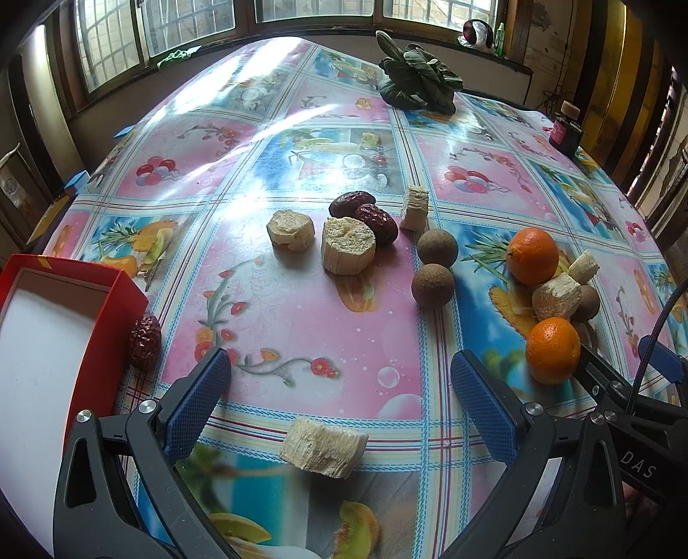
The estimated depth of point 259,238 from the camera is sixteen centimetres.
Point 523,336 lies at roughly twelve centimetres from the camera.
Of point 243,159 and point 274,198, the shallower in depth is point 274,198.
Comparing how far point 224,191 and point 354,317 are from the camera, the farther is point 224,191.
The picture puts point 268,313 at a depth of thirteen centimetres.
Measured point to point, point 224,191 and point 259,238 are seven centimetres apart.
